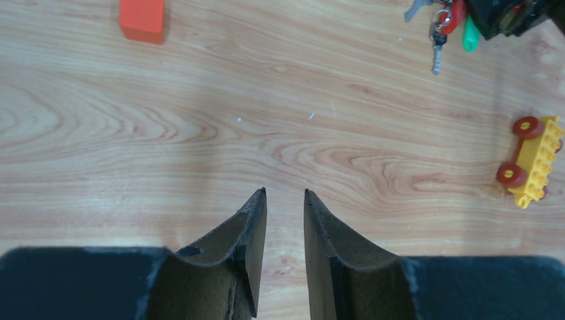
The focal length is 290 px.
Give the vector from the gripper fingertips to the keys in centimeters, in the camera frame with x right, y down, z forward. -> (16.8, -15.7, 15.0)
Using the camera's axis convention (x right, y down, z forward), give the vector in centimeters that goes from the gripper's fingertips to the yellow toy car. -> (29.2, -2.0, 18.7)
